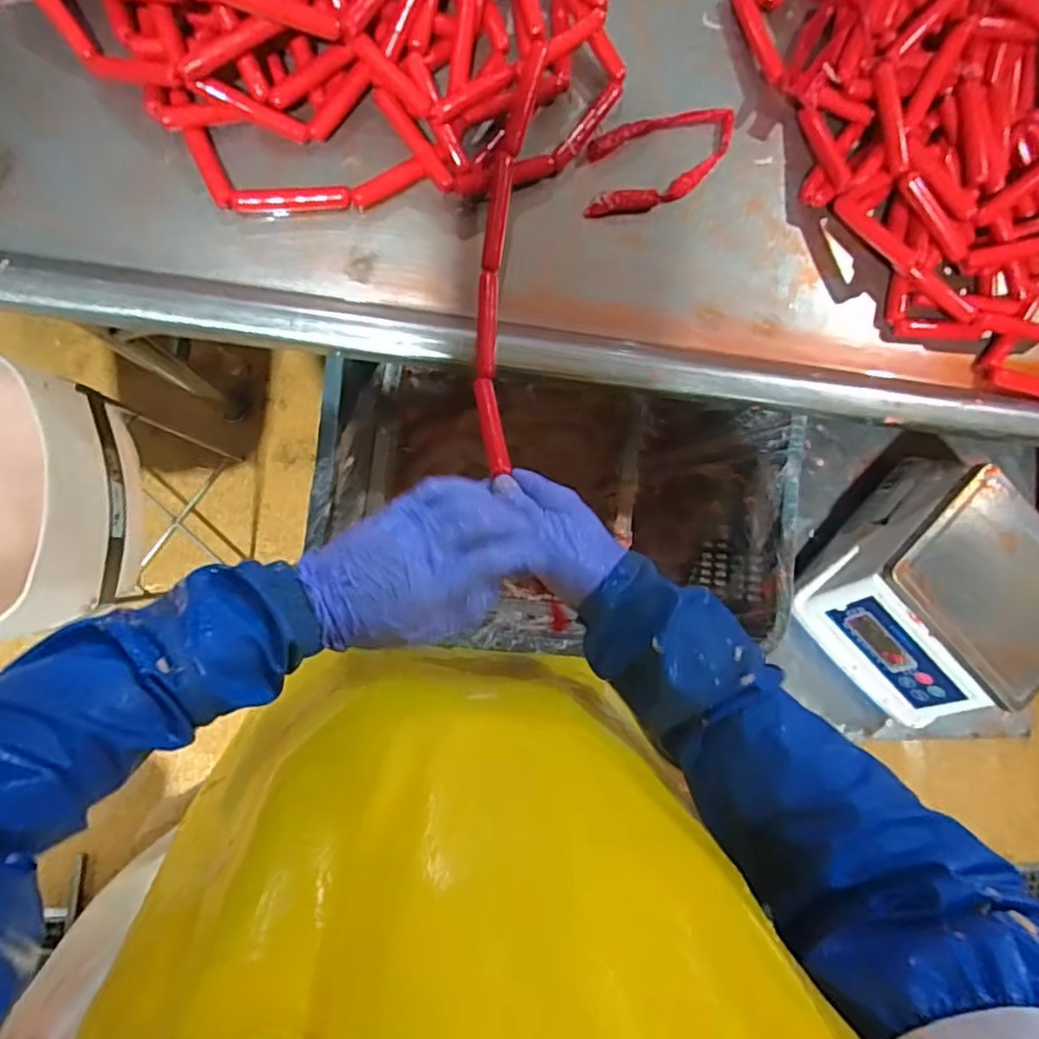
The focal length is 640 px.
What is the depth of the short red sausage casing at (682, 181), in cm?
60.8
